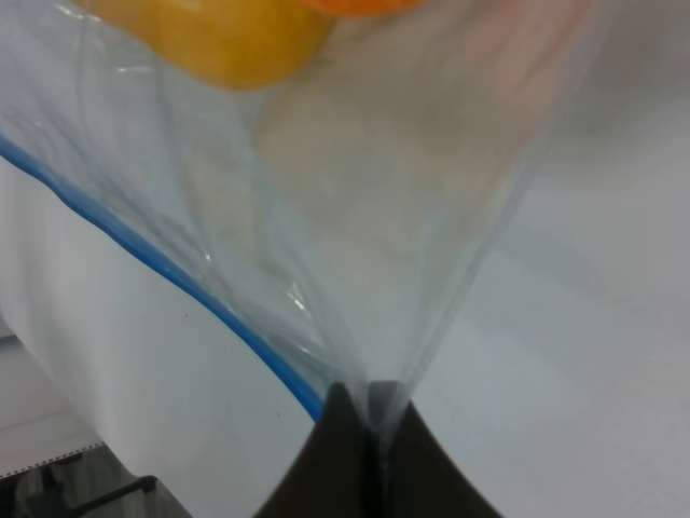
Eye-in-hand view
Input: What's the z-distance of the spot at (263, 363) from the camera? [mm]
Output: about 317 mm
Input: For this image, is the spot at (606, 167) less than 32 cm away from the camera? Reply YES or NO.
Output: YES
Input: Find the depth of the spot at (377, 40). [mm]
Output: about 227 mm
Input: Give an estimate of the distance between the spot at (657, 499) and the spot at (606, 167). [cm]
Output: about 8.7 cm
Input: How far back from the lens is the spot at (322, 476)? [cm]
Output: about 8.5 cm
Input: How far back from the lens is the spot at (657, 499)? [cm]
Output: about 17.0 cm
